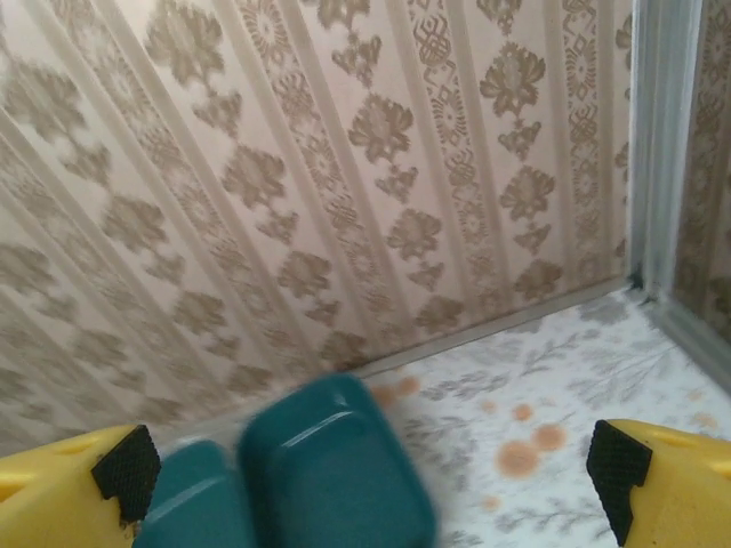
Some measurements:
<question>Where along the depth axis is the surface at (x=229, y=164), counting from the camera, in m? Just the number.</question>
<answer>0.454</answer>
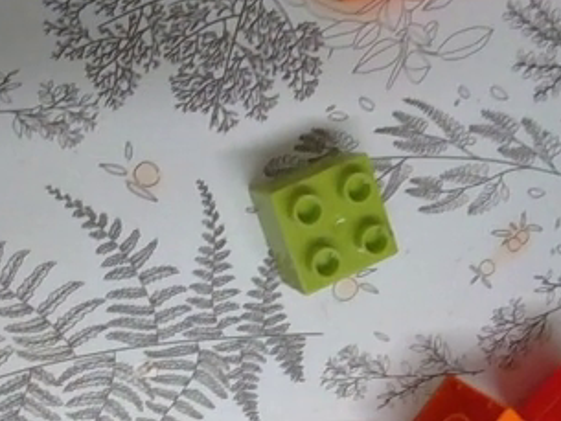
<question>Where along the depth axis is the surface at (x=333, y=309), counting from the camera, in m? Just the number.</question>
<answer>0.230</answer>
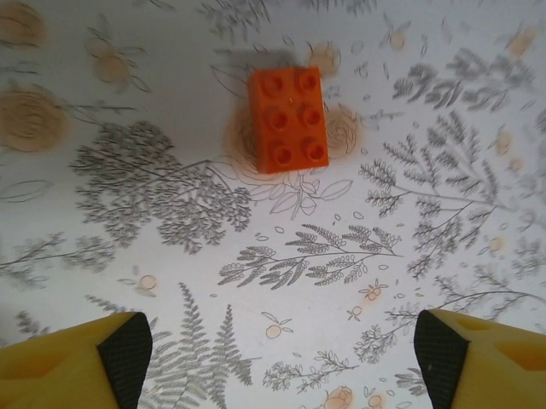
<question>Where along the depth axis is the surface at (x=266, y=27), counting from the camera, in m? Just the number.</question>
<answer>0.167</answer>
